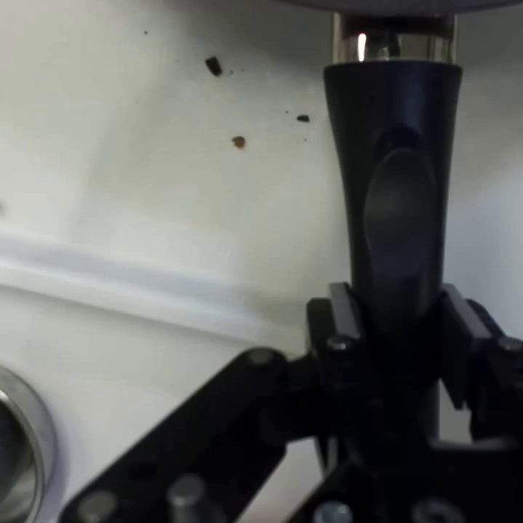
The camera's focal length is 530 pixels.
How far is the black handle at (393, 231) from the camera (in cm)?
14.7
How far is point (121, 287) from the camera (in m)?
0.225
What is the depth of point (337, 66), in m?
0.150
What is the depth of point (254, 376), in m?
0.113
